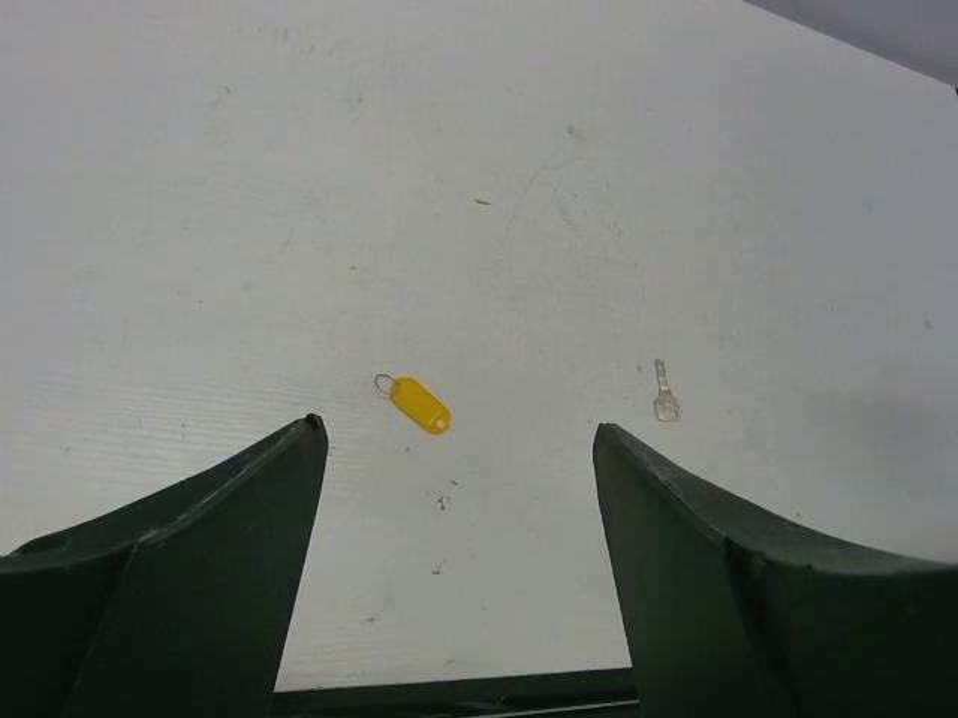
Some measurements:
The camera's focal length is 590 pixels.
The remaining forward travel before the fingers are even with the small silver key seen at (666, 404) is 19.8 cm.
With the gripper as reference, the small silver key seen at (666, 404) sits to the right.
